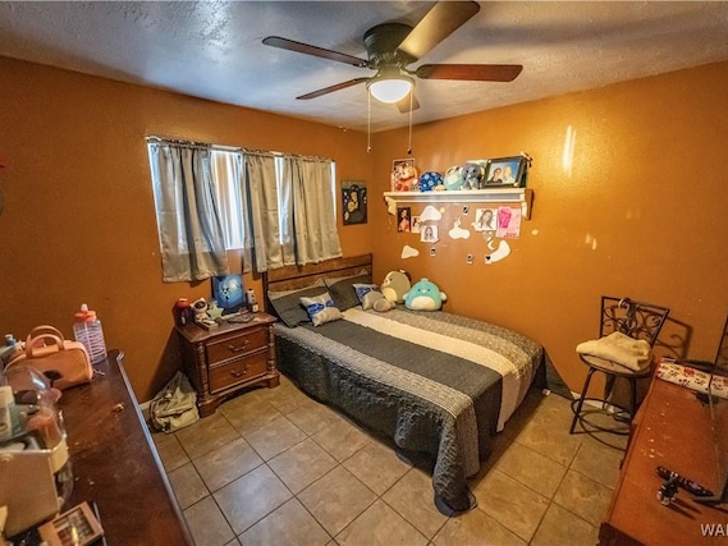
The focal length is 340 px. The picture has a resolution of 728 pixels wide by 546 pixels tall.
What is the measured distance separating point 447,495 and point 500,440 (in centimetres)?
71

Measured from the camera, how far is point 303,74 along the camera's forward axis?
6.66 feet

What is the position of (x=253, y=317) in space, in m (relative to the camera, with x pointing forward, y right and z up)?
(2.75, -0.90, -0.36)

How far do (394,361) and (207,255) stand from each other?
1.69 meters

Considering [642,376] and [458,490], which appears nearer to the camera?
[458,490]

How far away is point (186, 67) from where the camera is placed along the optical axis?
1901mm

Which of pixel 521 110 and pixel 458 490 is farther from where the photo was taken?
pixel 521 110

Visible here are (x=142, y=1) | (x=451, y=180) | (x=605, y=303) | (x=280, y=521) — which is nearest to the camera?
(x=142, y=1)

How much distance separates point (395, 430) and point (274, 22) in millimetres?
2203

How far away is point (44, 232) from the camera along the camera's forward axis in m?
2.01

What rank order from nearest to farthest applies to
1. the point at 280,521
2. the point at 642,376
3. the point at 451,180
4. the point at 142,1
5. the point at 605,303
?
the point at 142,1
the point at 280,521
the point at 642,376
the point at 605,303
the point at 451,180

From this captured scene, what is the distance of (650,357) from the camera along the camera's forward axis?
2.10 m

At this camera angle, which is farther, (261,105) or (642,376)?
(261,105)

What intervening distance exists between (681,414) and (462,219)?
2040 millimetres

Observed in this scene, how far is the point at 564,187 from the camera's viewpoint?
253 cm

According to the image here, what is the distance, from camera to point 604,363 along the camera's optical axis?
213 cm

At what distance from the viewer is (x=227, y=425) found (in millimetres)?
2404

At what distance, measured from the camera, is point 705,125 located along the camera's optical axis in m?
1.97

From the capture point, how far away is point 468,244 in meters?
3.14

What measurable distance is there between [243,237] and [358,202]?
1.38 m

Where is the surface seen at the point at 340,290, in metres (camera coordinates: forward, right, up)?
(3.43, -0.24, -0.18)

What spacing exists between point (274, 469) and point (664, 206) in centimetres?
293

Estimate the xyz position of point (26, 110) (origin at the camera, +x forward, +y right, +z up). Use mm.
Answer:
(1879, -1888, 908)
